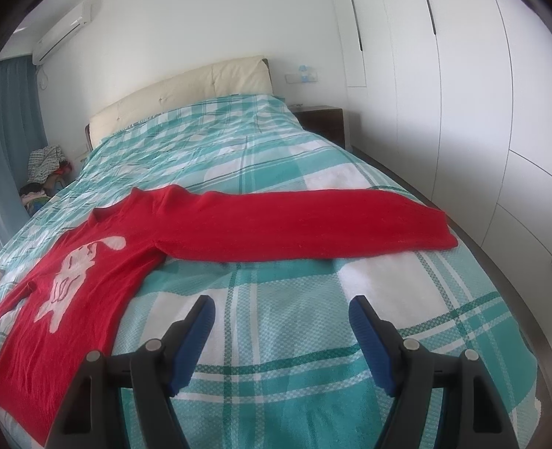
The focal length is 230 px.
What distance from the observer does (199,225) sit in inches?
10.96

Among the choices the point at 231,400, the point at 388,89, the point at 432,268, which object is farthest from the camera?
the point at 388,89

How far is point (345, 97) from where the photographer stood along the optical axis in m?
1.714

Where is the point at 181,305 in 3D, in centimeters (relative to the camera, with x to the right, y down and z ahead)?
(-8.7, 7.2, 18.4)

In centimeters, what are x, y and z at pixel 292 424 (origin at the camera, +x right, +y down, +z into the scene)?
(0.9, 11.6, 9.4)

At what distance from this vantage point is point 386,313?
0.138m

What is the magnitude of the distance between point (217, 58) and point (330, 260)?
1931 mm

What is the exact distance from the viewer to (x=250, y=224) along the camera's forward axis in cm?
25.8

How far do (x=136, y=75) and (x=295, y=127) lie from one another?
1.694 meters

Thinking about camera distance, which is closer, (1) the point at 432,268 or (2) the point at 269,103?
(1) the point at 432,268

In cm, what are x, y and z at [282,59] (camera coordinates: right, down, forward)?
(4.7, -135.9, 150.2)

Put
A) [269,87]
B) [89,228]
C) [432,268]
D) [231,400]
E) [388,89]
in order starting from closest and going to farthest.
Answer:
[231,400] → [432,268] → [89,228] → [388,89] → [269,87]

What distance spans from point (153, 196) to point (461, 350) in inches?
18.99

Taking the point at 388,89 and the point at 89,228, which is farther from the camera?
the point at 388,89

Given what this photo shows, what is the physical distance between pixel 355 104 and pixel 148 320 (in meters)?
1.954

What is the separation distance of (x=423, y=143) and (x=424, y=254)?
1.076 meters

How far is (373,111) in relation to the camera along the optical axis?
135.8 cm

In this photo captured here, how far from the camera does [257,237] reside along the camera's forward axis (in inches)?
9.35

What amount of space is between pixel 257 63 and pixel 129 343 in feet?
5.920

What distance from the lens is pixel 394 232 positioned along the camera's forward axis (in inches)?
7.80

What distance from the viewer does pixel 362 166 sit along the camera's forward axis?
305 mm

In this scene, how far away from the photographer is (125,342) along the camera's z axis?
0.147 m

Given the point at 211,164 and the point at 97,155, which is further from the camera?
the point at 97,155
